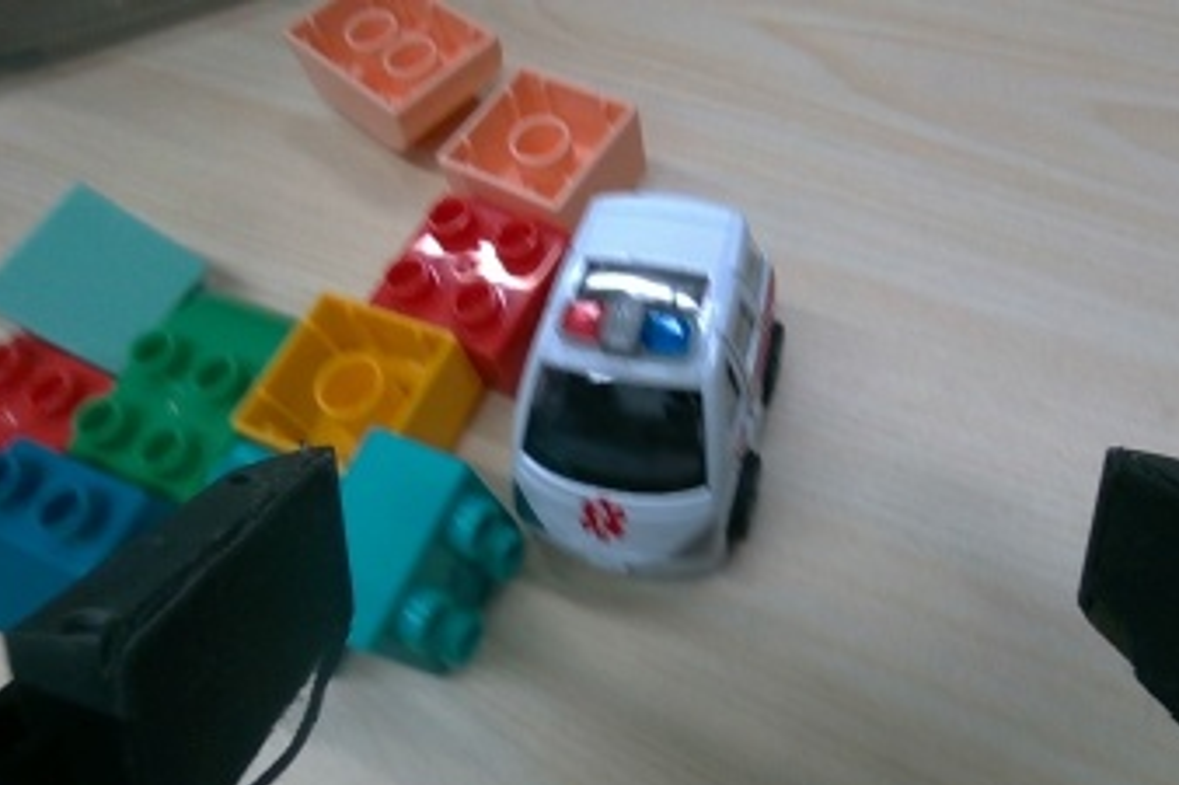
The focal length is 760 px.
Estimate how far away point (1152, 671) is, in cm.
7.6
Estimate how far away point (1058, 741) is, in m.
0.122
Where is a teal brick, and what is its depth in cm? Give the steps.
Position in the image: (434, 542)
Opposite edges: (387, 654), (452, 459)
Span in the image = sqrt((452 - 387)^2 + (654 - 459)^2) = 206 px
Actual span: about 3.1 cm
Depth = focal length * actual span / span in the image = 760 * 3.1 / 206 = 11.4 cm
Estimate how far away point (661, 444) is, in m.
0.122
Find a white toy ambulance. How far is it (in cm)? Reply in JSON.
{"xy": [657, 350], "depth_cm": 11.5}
